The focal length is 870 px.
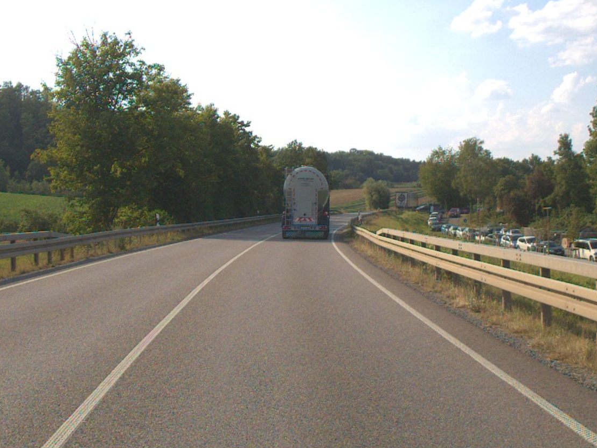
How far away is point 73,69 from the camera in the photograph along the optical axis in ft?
180

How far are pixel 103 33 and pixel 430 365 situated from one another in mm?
52161

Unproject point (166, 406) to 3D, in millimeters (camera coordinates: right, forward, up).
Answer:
(-989, 6540, -1307)

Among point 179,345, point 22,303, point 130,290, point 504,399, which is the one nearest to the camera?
point 504,399

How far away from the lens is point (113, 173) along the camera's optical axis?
188 ft

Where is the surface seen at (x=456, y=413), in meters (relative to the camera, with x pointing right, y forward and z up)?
(1.18, 6.56, -1.35)

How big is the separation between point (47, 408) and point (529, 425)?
3493 millimetres

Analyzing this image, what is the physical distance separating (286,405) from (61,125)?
52.4m

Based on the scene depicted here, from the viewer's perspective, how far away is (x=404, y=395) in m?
7.11

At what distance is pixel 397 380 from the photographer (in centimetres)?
783

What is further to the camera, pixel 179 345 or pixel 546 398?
pixel 179 345

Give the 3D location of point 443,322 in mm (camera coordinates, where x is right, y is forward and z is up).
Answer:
(1967, 11897, -1273)

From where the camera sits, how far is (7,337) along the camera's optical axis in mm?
9943

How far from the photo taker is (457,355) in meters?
9.20

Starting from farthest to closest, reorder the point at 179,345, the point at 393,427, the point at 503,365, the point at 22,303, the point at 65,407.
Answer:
the point at 22,303
the point at 179,345
the point at 503,365
the point at 65,407
the point at 393,427

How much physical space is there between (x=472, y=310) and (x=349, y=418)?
25.6ft

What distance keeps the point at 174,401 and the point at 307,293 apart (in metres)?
9.06

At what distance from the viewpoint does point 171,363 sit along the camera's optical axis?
27.3ft

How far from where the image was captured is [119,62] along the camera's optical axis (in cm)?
5682

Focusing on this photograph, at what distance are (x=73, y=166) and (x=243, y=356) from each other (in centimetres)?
4841

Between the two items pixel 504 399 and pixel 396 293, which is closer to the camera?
pixel 504 399

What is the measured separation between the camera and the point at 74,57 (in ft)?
184

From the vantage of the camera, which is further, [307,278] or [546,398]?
[307,278]
